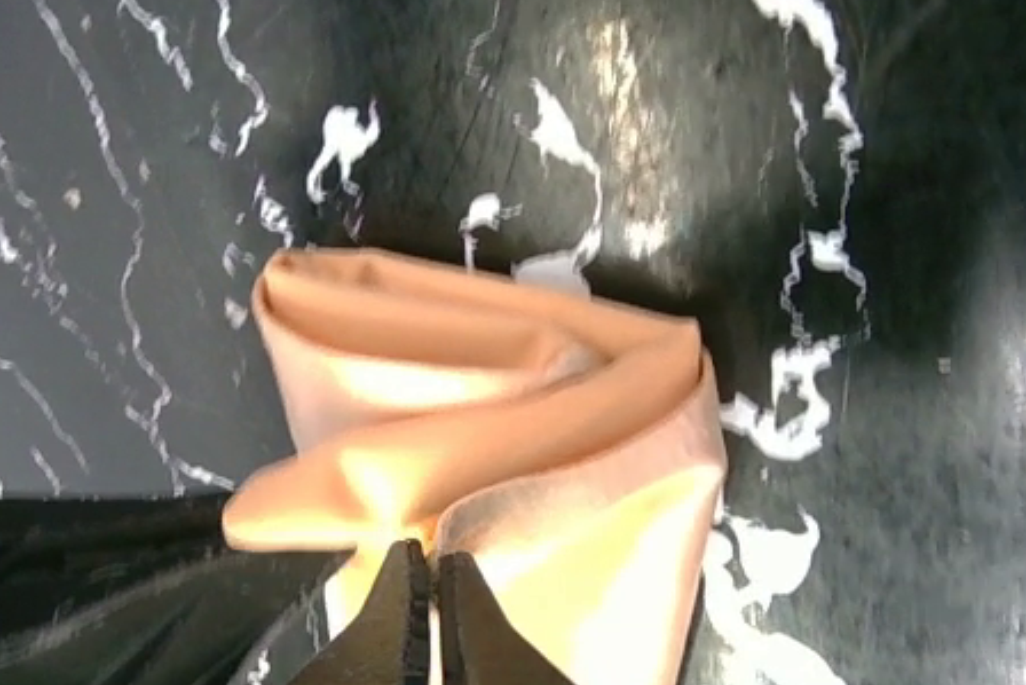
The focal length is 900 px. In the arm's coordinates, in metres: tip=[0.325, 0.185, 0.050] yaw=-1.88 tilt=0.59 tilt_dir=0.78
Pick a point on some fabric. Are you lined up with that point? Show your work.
Fabric: pixel (495, 418)
Spot straight below the gripper: (542, 445)
Gap right in the picture: about 0.004 m
Gap up in the picture: about 0.023 m
Picture right, in the arm's axes = (cos(yaw), sin(yaw)) = (cos(-1.88), sin(-1.88)) = (-0.304, -0.953)
Picture up, in the arm's axes = (-sin(yaw), cos(yaw)) = (0.953, -0.304)
Move = gap right * picture right + gap up * picture up = 0.004 * (-0.304, -0.953) + 0.023 * (0.953, -0.304) = (0.021, -0.011) m
Goal = tip + move = (0.325, 0.185) + (0.021, -0.011) = (0.346, 0.174) m
Length of the move = sqrt(0.021^2 + (-0.011)^2) = 0.024 m
Lined up (within 0.02 m)? 0.024 >= 0.02, so no
